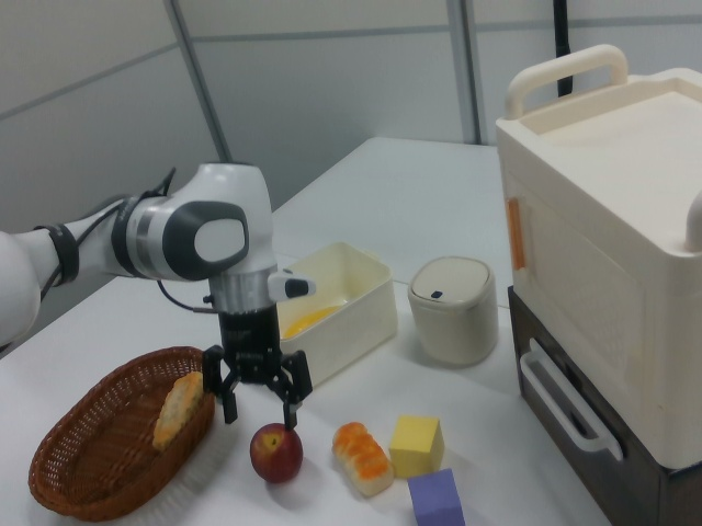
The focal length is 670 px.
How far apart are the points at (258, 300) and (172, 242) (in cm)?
14.7
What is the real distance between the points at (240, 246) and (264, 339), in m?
0.14
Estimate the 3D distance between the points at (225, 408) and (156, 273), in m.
0.24
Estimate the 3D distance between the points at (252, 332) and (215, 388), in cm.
12.6
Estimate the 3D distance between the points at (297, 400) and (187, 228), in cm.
27.1
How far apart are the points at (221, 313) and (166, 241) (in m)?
0.17
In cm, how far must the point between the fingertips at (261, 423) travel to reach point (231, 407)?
4.8
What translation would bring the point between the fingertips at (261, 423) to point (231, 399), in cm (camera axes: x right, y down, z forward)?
-4.2, -3.0, 1.3
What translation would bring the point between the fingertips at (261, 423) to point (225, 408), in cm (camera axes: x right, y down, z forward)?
-4.9, -2.0, 0.3
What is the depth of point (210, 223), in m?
0.72
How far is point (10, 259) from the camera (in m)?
0.56
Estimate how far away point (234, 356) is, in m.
0.87
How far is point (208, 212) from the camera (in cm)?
73.0
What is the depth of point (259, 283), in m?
0.81
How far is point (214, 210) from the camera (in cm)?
73.6
